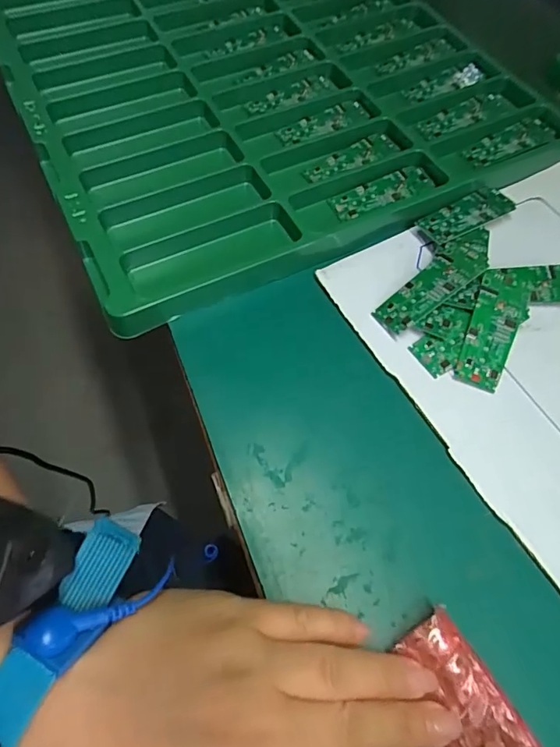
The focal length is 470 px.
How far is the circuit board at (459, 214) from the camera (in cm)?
32.1
